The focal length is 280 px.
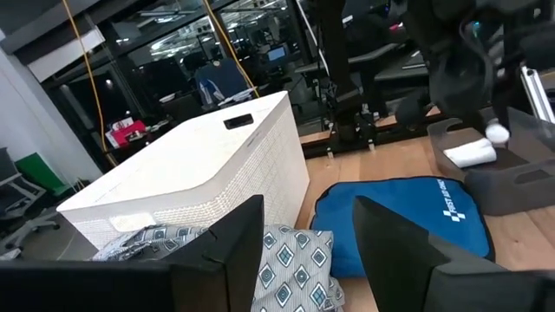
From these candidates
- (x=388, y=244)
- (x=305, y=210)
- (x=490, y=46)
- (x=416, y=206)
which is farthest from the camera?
(x=305, y=210)

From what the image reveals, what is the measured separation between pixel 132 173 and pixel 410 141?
64.7 cm

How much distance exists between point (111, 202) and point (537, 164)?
59.3 cm

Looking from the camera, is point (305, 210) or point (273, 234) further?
point (305, 210)

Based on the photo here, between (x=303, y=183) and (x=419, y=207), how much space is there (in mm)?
264

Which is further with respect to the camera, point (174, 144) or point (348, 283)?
point (174, 144)

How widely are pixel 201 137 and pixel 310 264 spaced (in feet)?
1.572

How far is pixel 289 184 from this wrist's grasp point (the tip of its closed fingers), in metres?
0.430

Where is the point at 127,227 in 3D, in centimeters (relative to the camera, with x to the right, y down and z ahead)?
(-22.3, 10.1, 40.6)

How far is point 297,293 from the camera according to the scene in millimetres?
305

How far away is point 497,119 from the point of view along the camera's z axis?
0.327 meters

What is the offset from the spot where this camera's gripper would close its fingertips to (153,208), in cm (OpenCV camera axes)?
(-17.3, 4.6, 25.1)

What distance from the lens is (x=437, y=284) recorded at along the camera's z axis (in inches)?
2.26

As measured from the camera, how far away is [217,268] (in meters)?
0.056

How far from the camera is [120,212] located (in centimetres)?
38.9

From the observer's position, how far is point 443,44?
0.341 meters

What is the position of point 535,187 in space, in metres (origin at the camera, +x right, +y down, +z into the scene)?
(0.373, 0.043, 0.405)

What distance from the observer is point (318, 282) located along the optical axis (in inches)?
12.43

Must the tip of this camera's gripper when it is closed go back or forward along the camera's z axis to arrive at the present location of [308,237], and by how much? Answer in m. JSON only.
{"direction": "forward", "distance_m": 0.243}

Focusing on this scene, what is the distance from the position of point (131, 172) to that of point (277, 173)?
301mm

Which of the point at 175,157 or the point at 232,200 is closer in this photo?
the point at 232,200

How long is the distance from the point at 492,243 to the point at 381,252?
36.5 centimetres

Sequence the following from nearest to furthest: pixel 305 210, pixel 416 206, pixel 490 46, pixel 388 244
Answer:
pixel 388 244
pixel 490 46
pixel 416 206
pixel 305 210

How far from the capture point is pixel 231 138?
67.6cm

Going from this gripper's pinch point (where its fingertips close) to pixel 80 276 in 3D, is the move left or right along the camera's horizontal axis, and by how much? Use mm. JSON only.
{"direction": "left", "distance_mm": 36}

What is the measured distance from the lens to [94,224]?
426 millimetres

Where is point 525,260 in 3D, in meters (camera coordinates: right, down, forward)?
(0.307, 0.128, 0.347)
